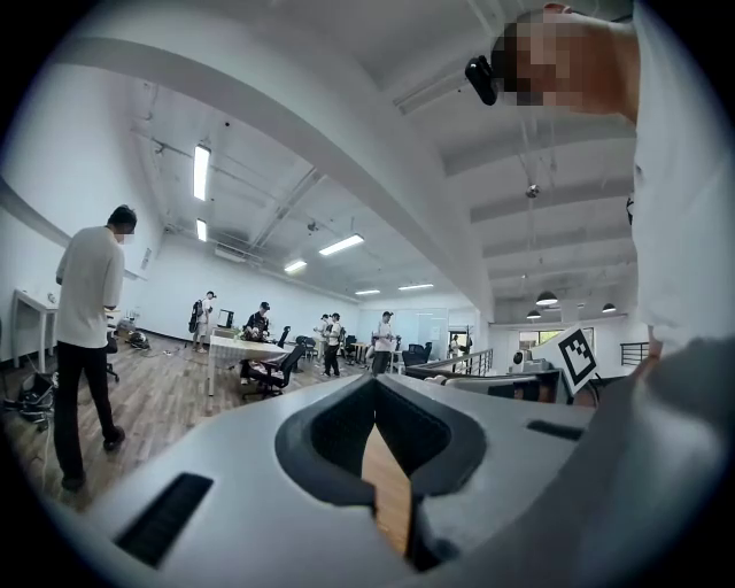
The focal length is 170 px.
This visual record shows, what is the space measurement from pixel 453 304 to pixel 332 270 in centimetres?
442.1

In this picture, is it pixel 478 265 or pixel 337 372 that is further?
pixel 337 372

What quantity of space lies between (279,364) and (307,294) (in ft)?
13.420

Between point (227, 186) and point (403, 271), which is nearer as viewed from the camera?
point (227, 186)

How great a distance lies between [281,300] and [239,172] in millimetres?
4278

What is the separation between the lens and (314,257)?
5.623 metres

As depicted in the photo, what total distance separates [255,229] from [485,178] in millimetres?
5073

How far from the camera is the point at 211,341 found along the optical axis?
189.0 centimetres

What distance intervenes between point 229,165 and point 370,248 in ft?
12.258

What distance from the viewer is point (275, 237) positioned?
444.1 cm

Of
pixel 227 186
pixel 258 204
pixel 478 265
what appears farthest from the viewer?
pixel 478 265

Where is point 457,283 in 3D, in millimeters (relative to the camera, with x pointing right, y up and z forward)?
(1427, 116, 2614)

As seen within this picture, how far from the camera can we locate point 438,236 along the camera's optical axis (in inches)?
64.82

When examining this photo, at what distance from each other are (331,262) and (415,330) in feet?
11.975

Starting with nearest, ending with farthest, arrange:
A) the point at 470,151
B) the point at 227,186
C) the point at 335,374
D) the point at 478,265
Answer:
the point at 470,151, the point at 227,186, the point at 478,265, the point at 335,374

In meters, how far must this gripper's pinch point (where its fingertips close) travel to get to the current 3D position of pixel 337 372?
4.663

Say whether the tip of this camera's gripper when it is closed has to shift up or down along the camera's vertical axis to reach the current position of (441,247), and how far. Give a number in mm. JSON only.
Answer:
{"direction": "up", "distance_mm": 500}

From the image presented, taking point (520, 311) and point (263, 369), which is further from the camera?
point (520, 311)

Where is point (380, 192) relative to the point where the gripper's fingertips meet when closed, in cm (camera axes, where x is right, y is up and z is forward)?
(6.7, 69.8, 93.6)

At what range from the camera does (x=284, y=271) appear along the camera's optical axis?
554.8 centimetres

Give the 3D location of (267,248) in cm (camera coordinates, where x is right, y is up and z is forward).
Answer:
(-329.7, 134.5, 502.6)

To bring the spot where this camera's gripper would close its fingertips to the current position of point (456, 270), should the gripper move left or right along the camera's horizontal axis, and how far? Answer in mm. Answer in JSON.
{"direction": "right", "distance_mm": 1153}

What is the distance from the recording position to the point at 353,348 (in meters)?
5.982

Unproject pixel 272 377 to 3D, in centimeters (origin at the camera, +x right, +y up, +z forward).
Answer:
(-132.8, -120.1, 205.2)

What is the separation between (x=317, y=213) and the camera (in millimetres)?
3449

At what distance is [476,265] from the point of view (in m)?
3.322

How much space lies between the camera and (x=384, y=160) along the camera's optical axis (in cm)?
104.6
